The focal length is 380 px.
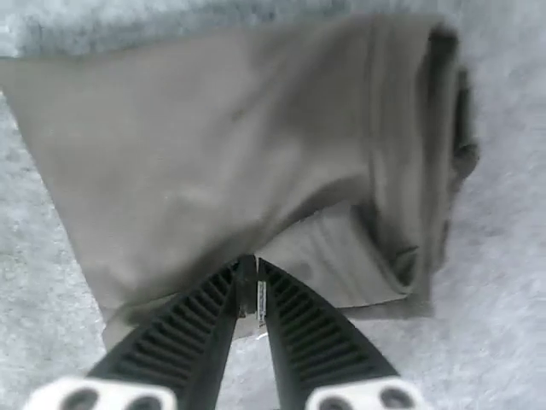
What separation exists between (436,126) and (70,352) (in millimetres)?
250

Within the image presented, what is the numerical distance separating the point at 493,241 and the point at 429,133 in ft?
0.24

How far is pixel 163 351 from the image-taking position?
0.283ft

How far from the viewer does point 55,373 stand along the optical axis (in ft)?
0.84

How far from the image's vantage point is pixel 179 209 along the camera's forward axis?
180 millimetres

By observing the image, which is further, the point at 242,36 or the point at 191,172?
the point at 191,172

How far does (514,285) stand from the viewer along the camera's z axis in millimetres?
211

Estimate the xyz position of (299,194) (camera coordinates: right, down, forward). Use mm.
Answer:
(8, -5, 177)

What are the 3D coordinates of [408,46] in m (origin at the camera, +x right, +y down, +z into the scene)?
(0.050, -0.062, 0.152)

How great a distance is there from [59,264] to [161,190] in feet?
0.28

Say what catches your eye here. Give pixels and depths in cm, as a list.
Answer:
- folded dark shirt (197, 163): 17.2 cm

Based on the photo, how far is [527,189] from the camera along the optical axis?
18.3 centimetres

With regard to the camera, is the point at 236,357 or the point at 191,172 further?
the point at 236,357

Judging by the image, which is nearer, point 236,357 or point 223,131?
point 223,131

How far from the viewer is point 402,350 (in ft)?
0.78

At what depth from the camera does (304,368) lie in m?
0.08

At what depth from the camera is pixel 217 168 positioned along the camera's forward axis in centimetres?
17.4

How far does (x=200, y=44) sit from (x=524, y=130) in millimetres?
143
